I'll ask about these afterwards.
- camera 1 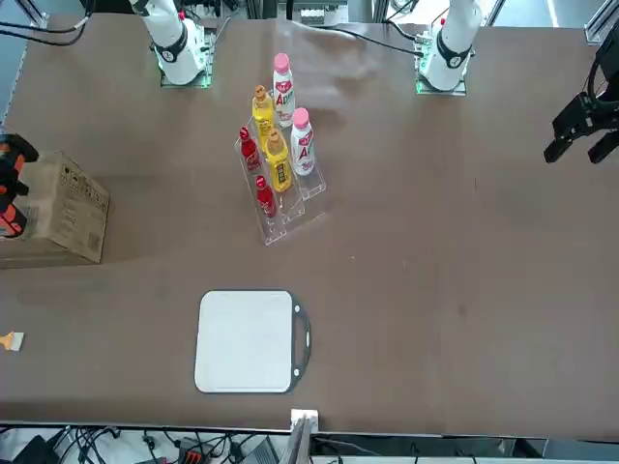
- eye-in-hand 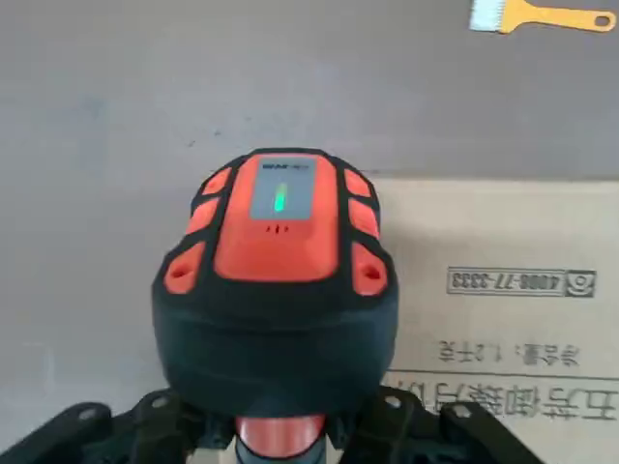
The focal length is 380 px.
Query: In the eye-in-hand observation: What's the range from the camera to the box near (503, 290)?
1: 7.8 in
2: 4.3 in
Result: 1
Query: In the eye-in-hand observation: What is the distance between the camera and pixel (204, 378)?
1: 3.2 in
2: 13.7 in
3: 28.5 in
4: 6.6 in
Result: 1
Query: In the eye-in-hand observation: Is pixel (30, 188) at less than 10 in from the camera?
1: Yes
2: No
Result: 2
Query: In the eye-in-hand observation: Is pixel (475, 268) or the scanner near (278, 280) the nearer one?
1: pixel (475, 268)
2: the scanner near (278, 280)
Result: 2
